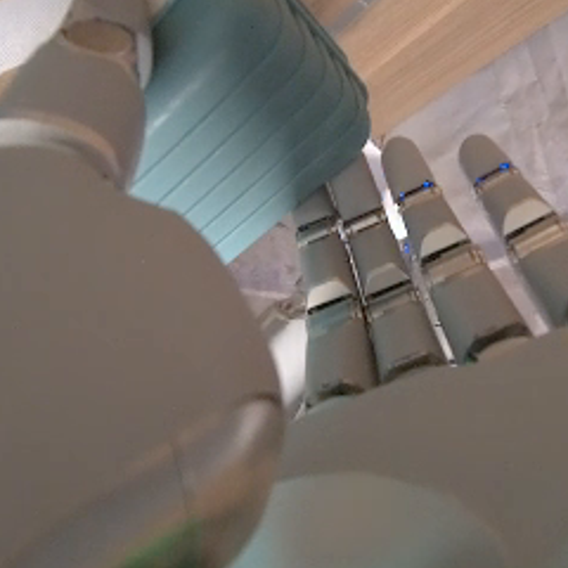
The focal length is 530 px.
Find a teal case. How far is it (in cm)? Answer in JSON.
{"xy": [254, 95], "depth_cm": 12.1}
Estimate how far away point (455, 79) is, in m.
0.604
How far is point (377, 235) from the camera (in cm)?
14.3
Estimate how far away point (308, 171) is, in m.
0.147
